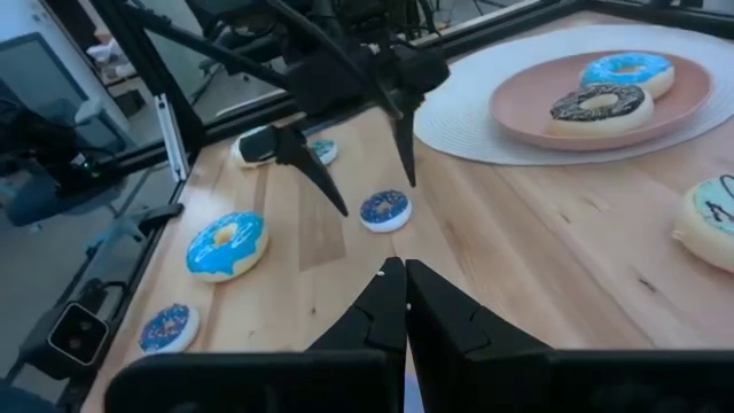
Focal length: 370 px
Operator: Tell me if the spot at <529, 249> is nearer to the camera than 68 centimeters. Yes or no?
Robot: Yes
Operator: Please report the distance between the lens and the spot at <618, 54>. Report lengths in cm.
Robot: 40.4 centimeters
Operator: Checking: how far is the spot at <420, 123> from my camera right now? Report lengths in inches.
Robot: 19.2 inches
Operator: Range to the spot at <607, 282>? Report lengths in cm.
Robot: 24.4 centimeters
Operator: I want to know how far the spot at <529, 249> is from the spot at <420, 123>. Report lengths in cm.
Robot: 25.5 centimeters
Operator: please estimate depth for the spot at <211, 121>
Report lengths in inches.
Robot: 27.4 inches
